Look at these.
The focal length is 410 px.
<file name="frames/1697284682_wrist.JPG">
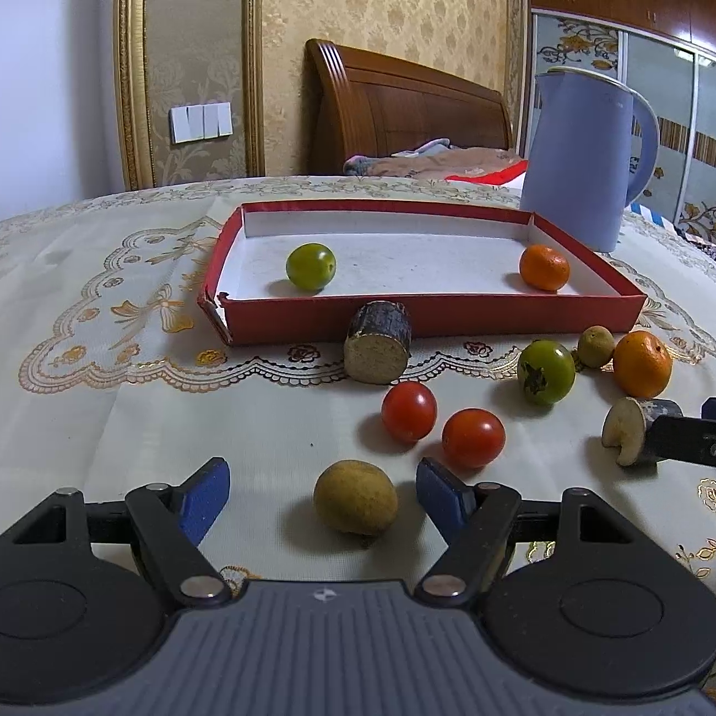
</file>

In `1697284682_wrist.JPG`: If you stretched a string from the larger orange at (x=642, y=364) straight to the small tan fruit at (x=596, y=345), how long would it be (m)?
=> About 0.035 m
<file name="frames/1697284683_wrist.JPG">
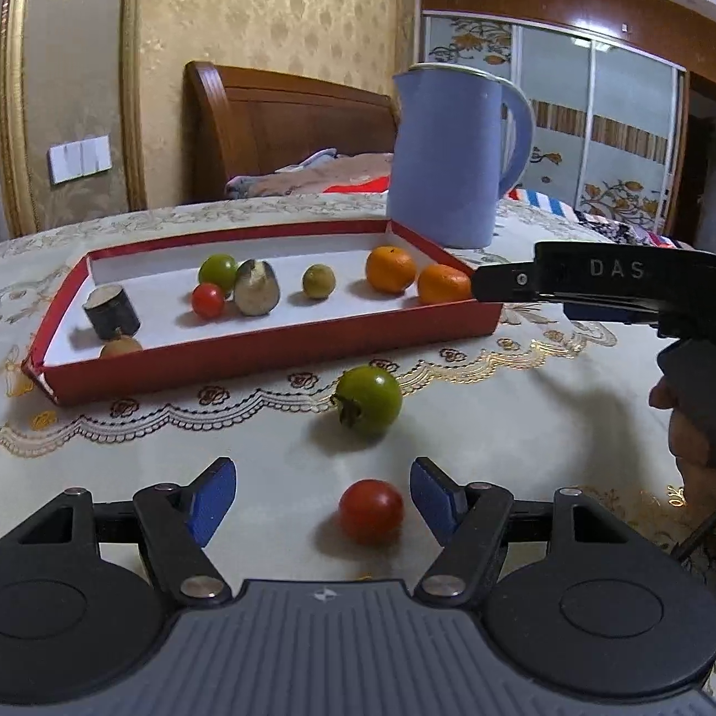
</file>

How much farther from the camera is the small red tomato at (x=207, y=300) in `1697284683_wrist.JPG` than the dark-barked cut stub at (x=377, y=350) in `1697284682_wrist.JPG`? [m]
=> 0.087 m
